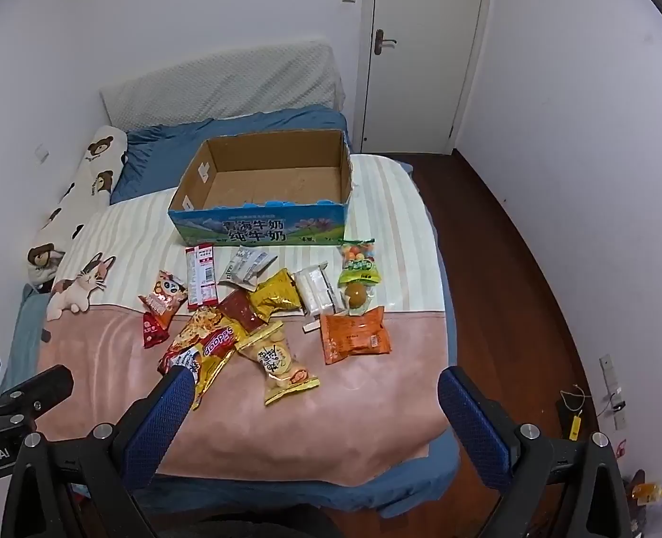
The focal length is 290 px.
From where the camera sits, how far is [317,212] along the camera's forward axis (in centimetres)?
48.9

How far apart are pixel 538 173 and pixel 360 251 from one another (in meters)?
1.556

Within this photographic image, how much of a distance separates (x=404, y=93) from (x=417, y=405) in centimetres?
203.8

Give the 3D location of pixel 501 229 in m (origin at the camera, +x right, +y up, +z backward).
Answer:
(1.177, 0.283, -1.777)

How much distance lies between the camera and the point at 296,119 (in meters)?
1.535

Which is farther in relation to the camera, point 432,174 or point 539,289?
point 432,174

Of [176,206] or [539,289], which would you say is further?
[539,289]

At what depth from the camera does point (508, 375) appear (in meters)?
1.191

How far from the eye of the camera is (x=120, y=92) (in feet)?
4.145

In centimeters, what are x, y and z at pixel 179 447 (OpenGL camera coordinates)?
(-25.3, -29.8, -37.8)

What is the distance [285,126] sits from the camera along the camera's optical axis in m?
1.503

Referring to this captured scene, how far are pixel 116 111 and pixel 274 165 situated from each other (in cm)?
164.5

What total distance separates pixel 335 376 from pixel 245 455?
0.667 feet

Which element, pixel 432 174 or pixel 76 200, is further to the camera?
pixel 432 174

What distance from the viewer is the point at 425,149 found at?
2227mm

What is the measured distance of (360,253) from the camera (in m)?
0.549

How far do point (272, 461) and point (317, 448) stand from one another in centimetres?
7.9

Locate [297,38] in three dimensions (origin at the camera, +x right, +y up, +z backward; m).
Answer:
(-0.174, 1.395, -1.357)

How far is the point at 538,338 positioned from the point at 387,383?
139.7cm

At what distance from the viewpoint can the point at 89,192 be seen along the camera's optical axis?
1068 millimetres

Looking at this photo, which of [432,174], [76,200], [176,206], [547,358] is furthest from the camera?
[432,174]

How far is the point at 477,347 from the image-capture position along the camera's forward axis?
50.54 inches

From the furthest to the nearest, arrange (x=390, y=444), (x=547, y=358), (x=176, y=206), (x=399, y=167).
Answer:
(x=547, y=358), (x=399, y=167), (x=176, y=206), (x=390, y=444)
